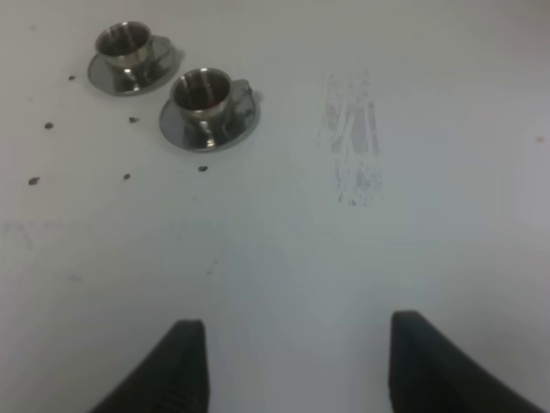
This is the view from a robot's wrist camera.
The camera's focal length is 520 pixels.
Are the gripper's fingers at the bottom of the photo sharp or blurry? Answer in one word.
Blurry
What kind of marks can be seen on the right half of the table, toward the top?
Grey, streaky scuff marks
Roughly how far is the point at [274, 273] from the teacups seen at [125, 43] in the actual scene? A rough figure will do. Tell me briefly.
Approximately 0.31 metres.
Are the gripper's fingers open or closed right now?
They are open
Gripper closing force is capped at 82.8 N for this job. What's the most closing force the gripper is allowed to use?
82.8 N
